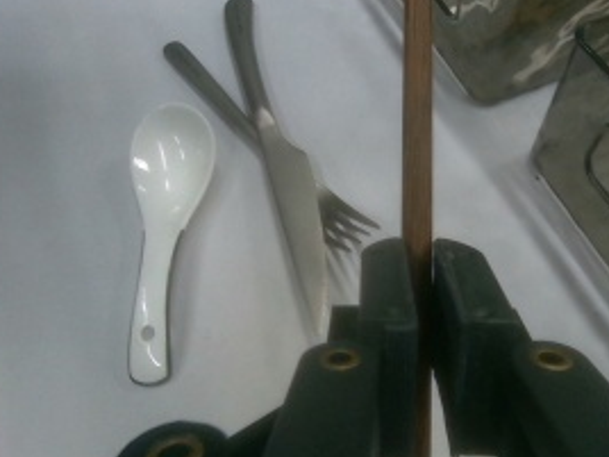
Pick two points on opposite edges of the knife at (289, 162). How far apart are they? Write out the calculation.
Actual size ≈ 2.0 cm
Endpoints: (267, 169), (306, 157)
Apparent size = √((306 - 267)² + (169 - 157)²) = 41 px
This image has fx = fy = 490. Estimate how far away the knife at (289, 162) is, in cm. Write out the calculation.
Distance = focal length · actual size / apparent size = 490 · 2.0 / 41 = 23.9 cm
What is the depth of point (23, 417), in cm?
20.0
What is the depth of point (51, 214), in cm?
24.4
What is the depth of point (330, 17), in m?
0.305
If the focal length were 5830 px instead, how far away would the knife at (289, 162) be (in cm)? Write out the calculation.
Distance = focal length · actual size / apparent size = 5830 · 2.0 / 41 = 284.4 cm
